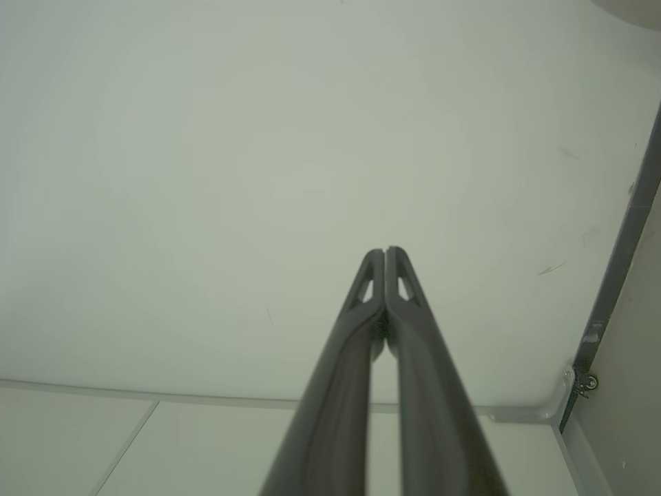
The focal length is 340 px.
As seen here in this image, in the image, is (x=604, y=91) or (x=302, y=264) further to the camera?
(x=302, y=264)

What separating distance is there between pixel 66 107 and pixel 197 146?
24.7 cm

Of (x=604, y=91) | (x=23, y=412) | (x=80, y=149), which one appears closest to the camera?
(x=604, y=91)

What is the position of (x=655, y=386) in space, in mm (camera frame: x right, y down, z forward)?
(661, 279, 590)

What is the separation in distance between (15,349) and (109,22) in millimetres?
1002

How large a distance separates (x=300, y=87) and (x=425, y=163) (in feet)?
0.867

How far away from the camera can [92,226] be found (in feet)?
2.679

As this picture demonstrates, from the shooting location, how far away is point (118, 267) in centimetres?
86.7

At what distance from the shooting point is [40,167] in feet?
2.502

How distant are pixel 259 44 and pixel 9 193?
649mm

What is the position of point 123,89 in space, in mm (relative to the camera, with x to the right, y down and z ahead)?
(-366, -282, 667)

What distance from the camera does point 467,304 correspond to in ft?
2.631

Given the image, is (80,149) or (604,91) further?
(80,149)

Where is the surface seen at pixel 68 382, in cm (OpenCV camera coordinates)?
(-83.2, 43.0, 113.1)

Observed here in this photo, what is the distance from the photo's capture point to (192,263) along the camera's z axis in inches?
32.83

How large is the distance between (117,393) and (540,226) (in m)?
1.293

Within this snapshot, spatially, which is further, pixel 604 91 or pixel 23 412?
pixel 23 412

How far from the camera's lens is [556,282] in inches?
29.04

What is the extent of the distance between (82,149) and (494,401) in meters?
1.198

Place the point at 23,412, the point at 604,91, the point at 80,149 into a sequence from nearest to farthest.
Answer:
the point at 604,91 → the point at 80,149 → the point at 23,412

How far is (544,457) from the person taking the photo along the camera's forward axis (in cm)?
79.4

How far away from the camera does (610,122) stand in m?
0.574

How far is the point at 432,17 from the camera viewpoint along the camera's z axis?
54.8 cm
